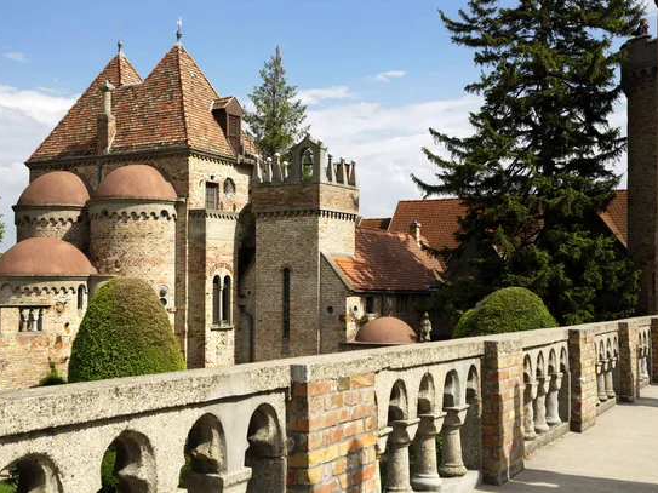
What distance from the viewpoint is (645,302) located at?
32.0 m

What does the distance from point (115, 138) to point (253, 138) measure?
819 inches

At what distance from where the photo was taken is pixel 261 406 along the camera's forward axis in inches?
179

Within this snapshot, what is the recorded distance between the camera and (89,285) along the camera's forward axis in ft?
94.3

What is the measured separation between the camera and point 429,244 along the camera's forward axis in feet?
135

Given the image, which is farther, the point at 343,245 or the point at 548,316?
the point at 343,245

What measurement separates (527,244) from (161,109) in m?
16.2

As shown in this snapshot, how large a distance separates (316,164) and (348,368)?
25.6m

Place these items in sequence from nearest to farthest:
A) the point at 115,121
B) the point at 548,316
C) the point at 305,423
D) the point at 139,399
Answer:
the point at 139,399 < the point at 305,423 < the point at 548,316 < the point at 115,121

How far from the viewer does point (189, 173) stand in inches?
1243

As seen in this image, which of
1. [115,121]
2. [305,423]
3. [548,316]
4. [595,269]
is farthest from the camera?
[115,121]

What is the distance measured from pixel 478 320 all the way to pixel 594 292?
12.7 metres

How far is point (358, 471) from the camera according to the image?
529cm

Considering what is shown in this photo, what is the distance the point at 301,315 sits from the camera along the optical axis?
97.9 ft

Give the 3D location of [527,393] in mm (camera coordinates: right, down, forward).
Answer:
(2193, 1619, 8682)

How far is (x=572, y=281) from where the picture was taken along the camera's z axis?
29.0m

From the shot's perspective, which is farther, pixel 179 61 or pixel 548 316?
pixel 179 61

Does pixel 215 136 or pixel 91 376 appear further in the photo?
pixel 215 136

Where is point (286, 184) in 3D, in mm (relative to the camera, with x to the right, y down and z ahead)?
(-1662, -2419, 30651)

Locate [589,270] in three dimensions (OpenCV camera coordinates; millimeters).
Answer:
(9438, 878, 28533)

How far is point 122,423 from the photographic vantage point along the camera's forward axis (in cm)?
353

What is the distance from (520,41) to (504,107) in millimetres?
2695

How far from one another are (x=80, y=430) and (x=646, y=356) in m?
14.1
